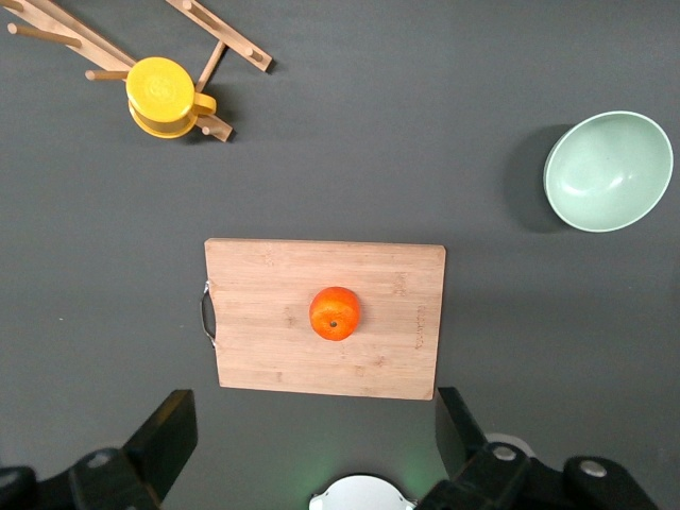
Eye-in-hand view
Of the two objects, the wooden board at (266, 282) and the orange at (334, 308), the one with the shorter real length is the orange.
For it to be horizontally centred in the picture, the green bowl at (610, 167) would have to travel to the left.
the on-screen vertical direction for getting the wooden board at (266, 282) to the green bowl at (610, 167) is up
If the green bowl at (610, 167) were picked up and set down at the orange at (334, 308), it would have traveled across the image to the left.
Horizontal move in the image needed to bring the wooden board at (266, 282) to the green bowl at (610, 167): right.
